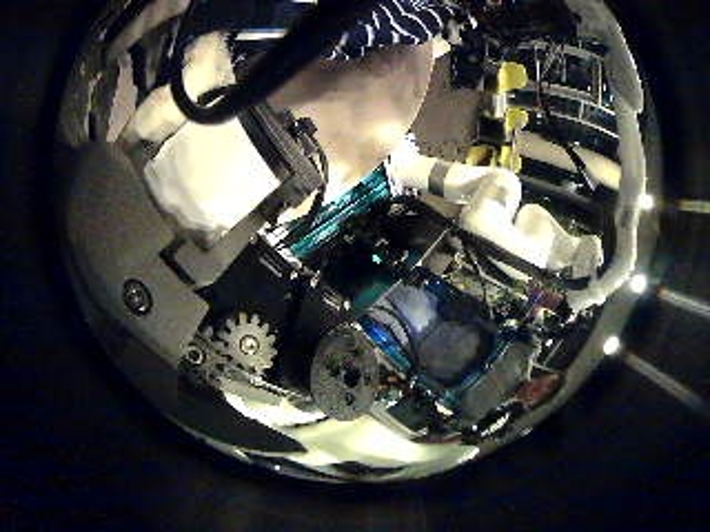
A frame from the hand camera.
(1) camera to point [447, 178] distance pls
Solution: 14 inches.
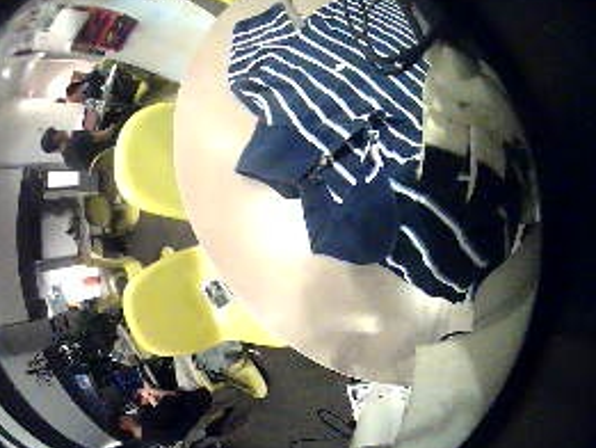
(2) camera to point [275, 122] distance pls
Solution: 8 inches.
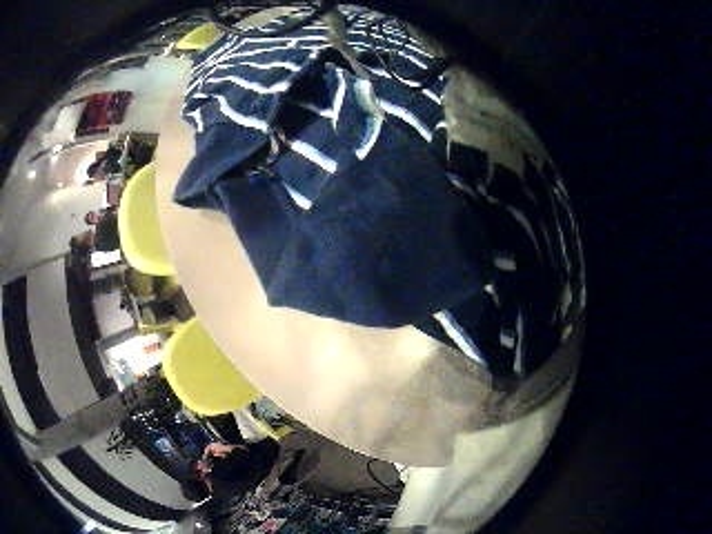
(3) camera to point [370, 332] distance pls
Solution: 4 inches.
